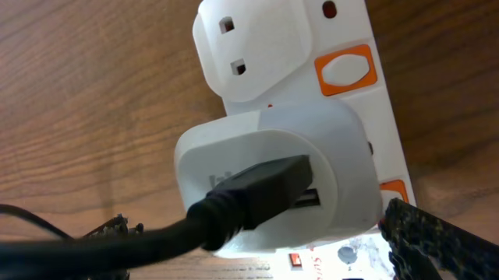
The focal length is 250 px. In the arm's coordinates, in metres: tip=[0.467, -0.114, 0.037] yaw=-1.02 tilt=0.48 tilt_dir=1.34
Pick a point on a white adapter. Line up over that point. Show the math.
White adapter: pixel (246, 139)
Where the gripper would land: (246, 231)
Offset right in the picture ≈ 0.004 m
Offset up in the picture ≈ 0.036 m
Picture right, in the arm's axes = (cos(yaw), sin(yaw)) = (cos(-1.02), sin(-1.02)) = (0.523, -0.852)
Picture up, in the arm's axes = (-sin(yaw), cos(yaw)) = (0.852, 0.523)
Move = offset right × picture right + offset up × picture up = 0.004 × (0.523, -0.852) + 0.036 × (0.852, 0.523) = (0.033, 0.015) m
New position = tip + move = (0.467, -0.114) + (0.033, 0.015) = (0.500, -0.099) m
Distance to move = √(0.033² + 0.015²) = 0.036 m
Lined up already (within 0.02 m)? 0.036 ≥ 0.02, so no
